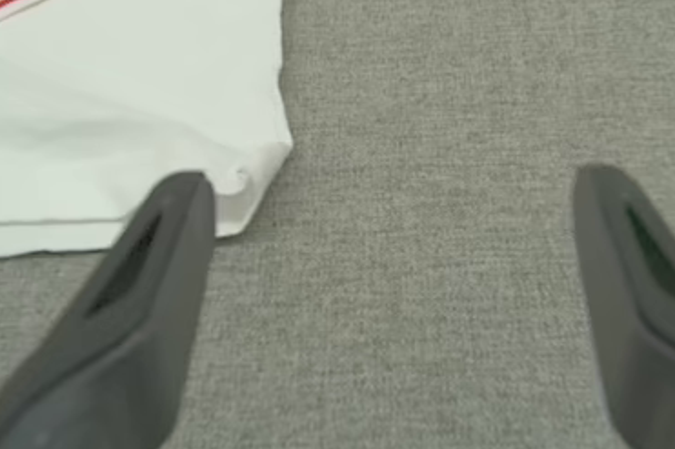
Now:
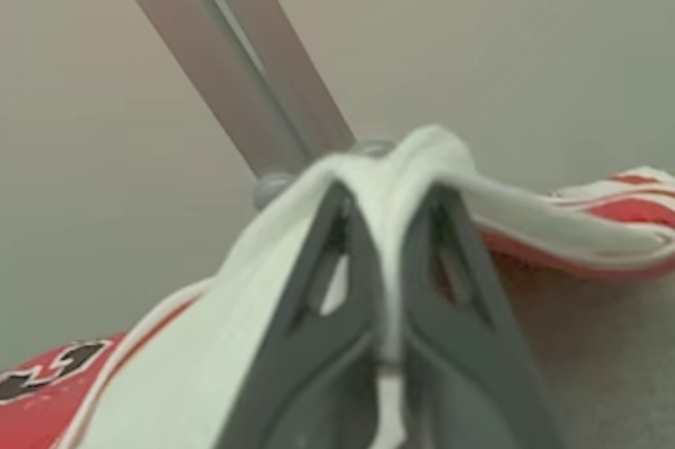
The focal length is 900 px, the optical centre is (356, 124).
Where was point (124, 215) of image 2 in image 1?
out of view
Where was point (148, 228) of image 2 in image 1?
out of view
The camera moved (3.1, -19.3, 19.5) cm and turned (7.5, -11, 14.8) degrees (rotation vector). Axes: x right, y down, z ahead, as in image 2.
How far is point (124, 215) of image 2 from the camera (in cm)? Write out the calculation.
In image 1: out of view, so can't triangulate
Depth by eye ≈ 61.4 cm
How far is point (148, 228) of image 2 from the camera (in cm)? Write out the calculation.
In image 1: out of view, so can't triangulate
Depth by eye ≈ 62.1 cm
